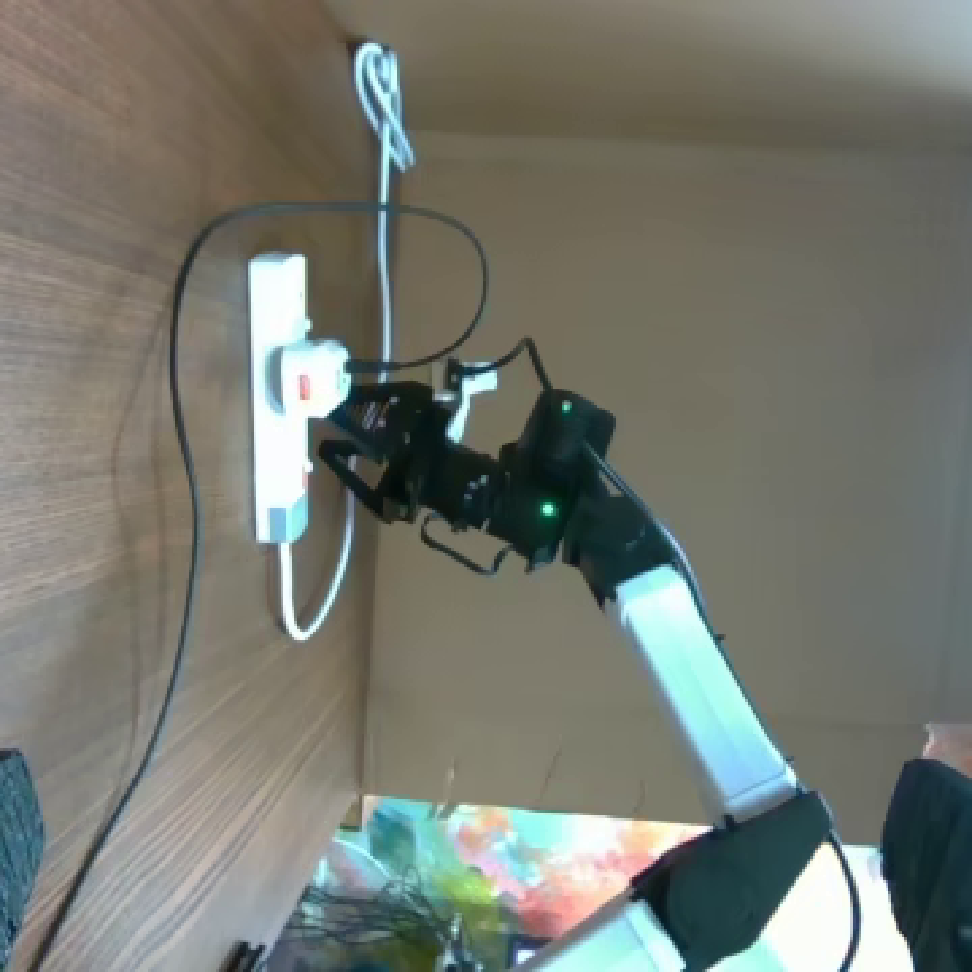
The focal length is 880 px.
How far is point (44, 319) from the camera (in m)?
0.360
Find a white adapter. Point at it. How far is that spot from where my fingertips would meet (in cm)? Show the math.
Where the fingertips would meet: at (468, 799), depth: about 9.5 cm
White adapter: at (298, 379), depth: about 59.1 cm
Ahead = object depth - fingertip depth = 59.1 - 9.5 = 49.6 cm
Right of the fingertips: about -12.0 cm
Down from the fingertips: about -10.8 cm
Straight-line distance = sqrt(ahead^2 + right^2 + down^2) = sqrt(49.6^2 + (-12.0)^2 + (-10.8)^2) = 52.2 cm
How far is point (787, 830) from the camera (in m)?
0.544
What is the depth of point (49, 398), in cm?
36.9
